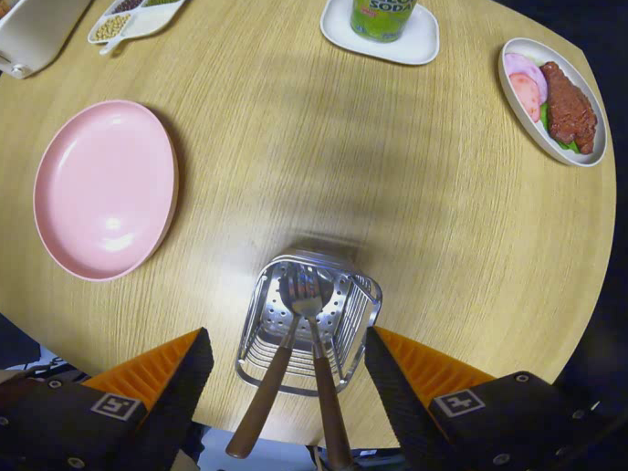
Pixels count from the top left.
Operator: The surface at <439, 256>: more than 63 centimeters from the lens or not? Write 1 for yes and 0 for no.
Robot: 0
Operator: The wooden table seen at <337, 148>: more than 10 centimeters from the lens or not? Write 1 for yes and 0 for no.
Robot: 1
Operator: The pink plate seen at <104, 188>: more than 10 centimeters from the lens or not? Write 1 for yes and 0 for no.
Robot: 1
